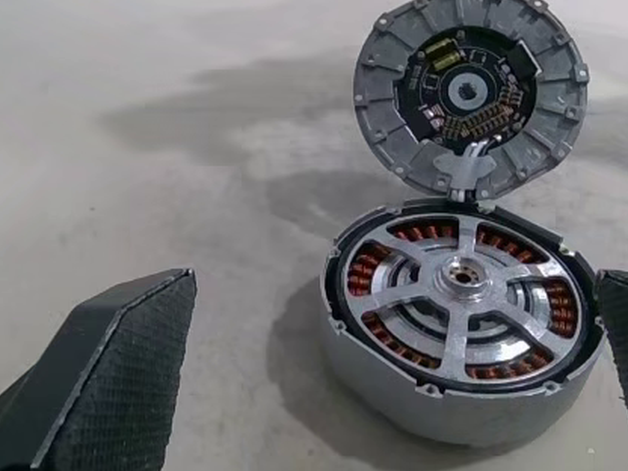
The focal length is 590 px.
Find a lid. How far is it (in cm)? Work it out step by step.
Pixel: (470, 76)
Opposite edges: (368, 144), (569, 37)
Apparent size = √((569 − 368)² + (144 − 37)²) = 228 px
Physical size ≈ 7.8 cm
Depth = focal length × physical size / apparent size = 590 × 7.8 / 228 = 20.2 cm
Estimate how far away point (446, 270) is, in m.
0.178
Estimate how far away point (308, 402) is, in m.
0.176
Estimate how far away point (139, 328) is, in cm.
8.1
